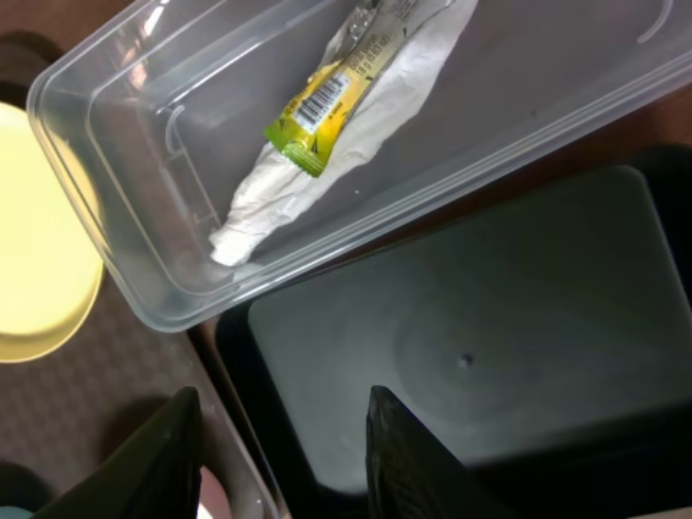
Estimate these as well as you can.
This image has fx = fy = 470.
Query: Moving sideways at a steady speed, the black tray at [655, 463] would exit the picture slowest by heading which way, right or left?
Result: Left
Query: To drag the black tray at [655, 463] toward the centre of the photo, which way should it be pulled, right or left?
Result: Left
